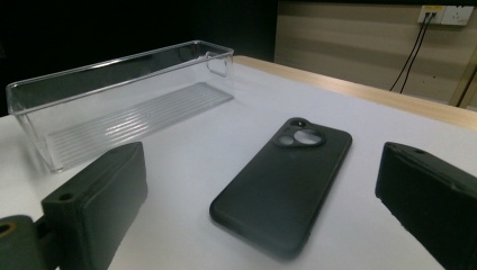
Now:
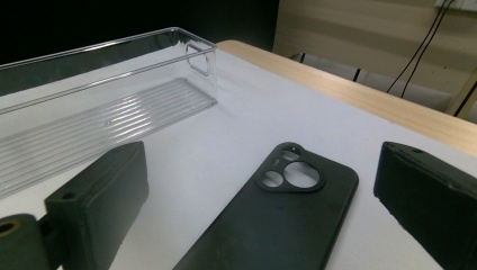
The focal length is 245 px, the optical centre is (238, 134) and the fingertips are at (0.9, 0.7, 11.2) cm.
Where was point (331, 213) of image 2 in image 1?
[331, 158]
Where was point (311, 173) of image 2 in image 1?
[315, 136]
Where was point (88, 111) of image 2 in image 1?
[129, 108]
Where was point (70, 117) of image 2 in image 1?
[117, 112]
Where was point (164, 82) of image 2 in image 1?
[188, 86]
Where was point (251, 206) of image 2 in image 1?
[270, 156]
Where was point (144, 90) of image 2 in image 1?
[172, 92]
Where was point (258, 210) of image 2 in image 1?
[276, 158]
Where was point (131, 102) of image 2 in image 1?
[162, 100]
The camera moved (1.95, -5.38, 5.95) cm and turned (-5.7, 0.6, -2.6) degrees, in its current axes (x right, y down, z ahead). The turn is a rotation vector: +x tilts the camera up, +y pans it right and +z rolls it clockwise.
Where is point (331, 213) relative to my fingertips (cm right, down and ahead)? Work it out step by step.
In image 1: (331, 158)
Lens distortion: small
Without the rotation = (331, 158) rotated by (5.7, -0.6, 2.6) degrees = (327, 138)
Shift in y = 138 - 213 = -75 px
Pixels from centre = 138 - 134 = 4 px
Depth = (focal length × move down - pixels from centre × move ahead) / shift = (245 × (-5.38) - 4 × 5.95) / (-75) = (-1318.1 - 23.8) / (-75) = -1341.9 / (-75) = 17.9 cm
Right of the camera = (x - centre x) × depth / focal length = (331 - 238) × 17.9 / 245 = 6.8 cm
Down from the camera = (y - centre y) × depth / focal length = (213 - 134) × 17.9 / 245 = 5.8 cm
From the fingertips = (right, down, depth) - fingertips = (6.8, 5.8, 17.9) - (0.9, 0.7, 11.2) = (5.9, 5.1, 6.7) cm
Between the fingers? no
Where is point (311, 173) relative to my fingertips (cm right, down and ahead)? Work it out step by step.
In image 1: (315, 136)
Lens distortion: small
Without the rotation = (315, 136) rotated by (5.7, -0.6, 2.6) degrees = (313, 115)
Shift in y = 115 - 173 = -58 px
Pixels from centre = 115 - 134 = -19 px
Depth = (focal length × move down - pixels from centre × move ahead) / shift = (245 × (-5.38) - (-19) × 5.95) / (-58) = (-1318.1 - (-113.05)) / (-58) = -1205.05 / (-58) = 20.8 cm
Right of the camera = (x - centre x) × depth / focal length = (311 - 238) × 20.8 / 245 = 6.2 cm
Down from the camera = (y - centre y) × depth / focal length = (173 - 134) × 20.8 / 245 = 3.3 cm
From the fingertips = (right, down, depth) - fingertips = (6.2, 3.3, 20.8) - (0.9, 0.7, 11.2) = (5.3, 2.6, 9.6) cm
Between the fingers? no
